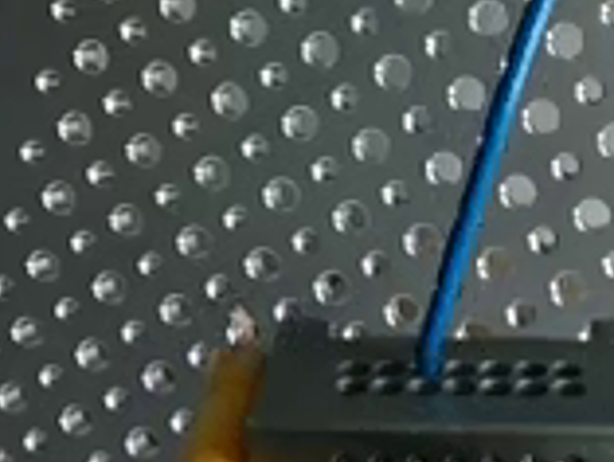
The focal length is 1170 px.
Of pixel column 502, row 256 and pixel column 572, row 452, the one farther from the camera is pixel column 502, row 256.
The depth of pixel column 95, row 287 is 0.334 m.
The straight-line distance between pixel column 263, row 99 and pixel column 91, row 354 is 0.089 m.
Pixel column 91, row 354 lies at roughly 0.341 m from the camera.
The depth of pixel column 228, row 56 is 0.313 m.
